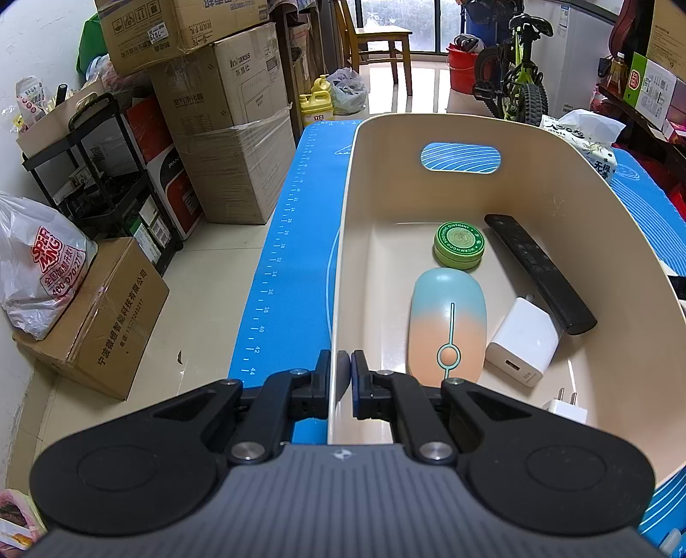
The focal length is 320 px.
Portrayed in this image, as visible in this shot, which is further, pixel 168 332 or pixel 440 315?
pixel 168 332

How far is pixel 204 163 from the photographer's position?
2.891ft

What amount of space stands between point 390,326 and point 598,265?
0.182 metres

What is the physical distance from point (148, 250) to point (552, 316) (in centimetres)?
102.9

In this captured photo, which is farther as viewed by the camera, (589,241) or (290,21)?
(290,21)

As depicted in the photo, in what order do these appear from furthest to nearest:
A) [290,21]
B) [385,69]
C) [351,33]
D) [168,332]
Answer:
[385,69], [351,33], [290,21], [168,332]

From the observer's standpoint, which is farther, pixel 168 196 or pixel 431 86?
pixel 431 86

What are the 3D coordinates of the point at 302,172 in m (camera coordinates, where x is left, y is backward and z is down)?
(0.055, -0.407, -0.144)

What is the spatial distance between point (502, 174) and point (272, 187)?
88.5cm

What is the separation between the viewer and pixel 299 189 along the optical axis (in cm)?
38.1

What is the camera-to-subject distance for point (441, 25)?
6.937 ft

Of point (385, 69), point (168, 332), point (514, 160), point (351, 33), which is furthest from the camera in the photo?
point (385, 69)

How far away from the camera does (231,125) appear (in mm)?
764

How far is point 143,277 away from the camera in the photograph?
774mm

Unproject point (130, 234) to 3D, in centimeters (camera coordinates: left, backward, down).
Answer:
(61.2, -76.8, -13.3)

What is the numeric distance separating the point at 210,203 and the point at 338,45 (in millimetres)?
1502

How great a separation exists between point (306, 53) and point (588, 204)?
1.525m

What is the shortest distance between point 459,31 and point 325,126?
2.785m

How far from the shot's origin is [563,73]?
3.001 feet

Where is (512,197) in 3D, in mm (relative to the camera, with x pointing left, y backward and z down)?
(-176, -292, -86)

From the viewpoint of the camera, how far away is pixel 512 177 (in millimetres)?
278

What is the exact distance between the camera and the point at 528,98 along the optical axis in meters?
0.537

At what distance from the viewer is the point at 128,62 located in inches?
20.60
